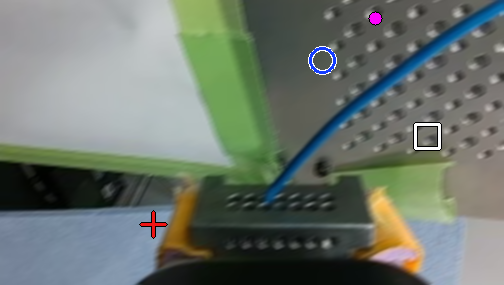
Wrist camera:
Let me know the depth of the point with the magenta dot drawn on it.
Roughly 9.6 in from the viewpoint.
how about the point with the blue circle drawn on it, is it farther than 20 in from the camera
No
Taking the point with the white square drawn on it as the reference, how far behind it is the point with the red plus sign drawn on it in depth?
Roughly 4.2 in.
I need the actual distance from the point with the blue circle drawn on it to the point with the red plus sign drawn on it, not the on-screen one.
Straight line: 8.2 in.
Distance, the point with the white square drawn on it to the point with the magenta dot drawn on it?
Around 3.6 in, point to point.
